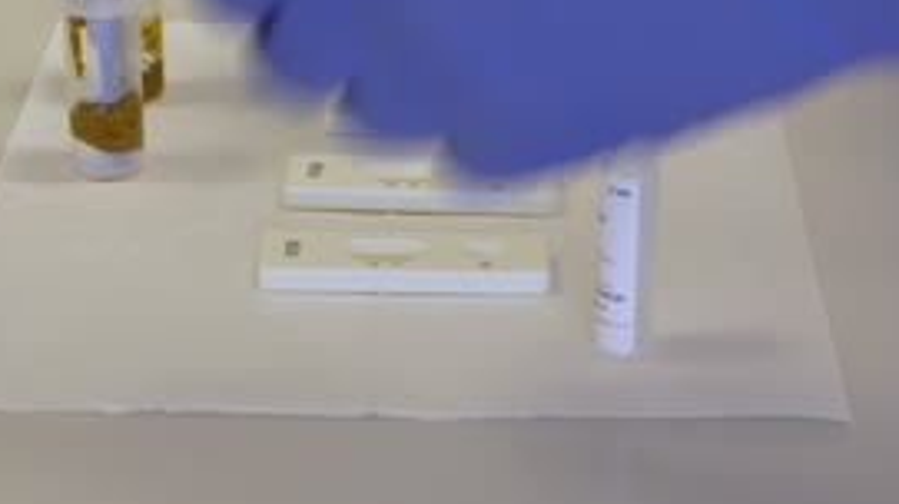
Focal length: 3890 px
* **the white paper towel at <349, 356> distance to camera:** 94.5 centimeters
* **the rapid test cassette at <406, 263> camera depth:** 97.7 centimeters
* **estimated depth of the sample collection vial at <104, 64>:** 102.3 centimeters
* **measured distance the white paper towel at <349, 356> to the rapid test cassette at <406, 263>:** 4.1 centimeters
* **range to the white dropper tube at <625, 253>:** 94.9 centimeters
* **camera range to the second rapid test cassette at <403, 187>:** 101.9 centimeters
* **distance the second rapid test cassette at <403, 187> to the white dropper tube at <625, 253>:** 9.1 centimeters
